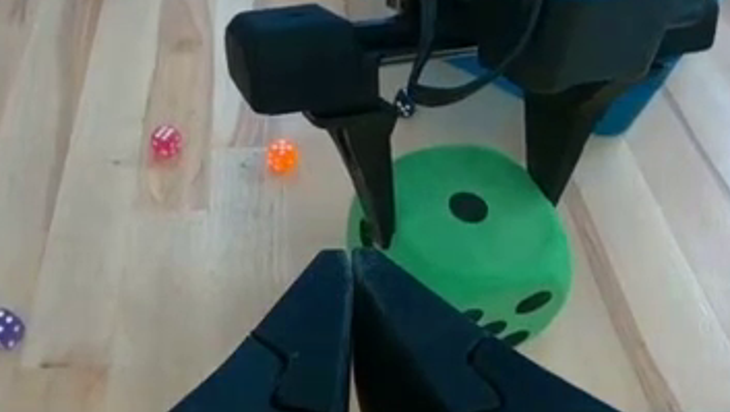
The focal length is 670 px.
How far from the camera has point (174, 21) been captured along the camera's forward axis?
48.1 cm

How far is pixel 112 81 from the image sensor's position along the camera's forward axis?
433mm

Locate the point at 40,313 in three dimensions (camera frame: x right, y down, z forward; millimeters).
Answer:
(-161, 54, 323)

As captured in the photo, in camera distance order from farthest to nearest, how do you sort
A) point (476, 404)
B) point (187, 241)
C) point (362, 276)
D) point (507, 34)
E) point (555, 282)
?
1. point (187, 241)
2. point (555, 282)
3. point (507, 34)
4. point (362, 276)
5. point (476, 404)

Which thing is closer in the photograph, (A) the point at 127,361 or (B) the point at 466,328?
(B) the point at 466,328

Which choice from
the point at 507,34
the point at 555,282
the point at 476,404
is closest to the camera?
the point at 476,404

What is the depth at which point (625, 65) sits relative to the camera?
215 mm

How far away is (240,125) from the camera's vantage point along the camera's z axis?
16.55 inches

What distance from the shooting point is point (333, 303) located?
85 millimetres

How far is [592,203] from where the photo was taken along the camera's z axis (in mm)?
409

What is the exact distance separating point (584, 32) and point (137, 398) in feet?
0.788

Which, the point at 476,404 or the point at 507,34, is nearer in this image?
the point at 476,404

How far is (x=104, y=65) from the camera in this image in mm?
443

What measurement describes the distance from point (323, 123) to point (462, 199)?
0.088m

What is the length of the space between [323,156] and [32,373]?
0.656 ft

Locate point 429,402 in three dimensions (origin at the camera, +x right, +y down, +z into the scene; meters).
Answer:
(0.006, 0.019, 0.069)

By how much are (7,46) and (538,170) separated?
36.8cm

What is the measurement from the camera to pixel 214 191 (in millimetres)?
384

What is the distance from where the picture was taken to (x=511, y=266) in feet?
0.918

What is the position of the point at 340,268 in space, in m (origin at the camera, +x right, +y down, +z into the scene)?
(-0.004, 0.009, 0.098)

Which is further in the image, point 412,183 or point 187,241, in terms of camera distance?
point 187,241

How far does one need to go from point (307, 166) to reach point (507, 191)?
0.141 m

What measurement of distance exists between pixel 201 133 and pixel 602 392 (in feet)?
0.864
